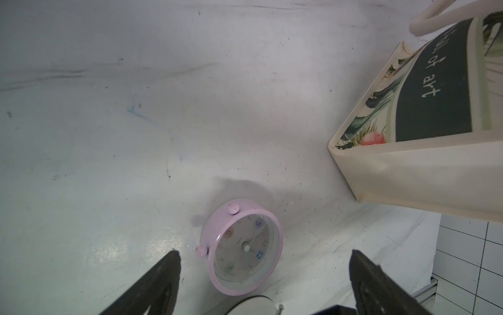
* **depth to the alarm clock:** 7.3 inches
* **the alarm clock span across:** 3.5 inches
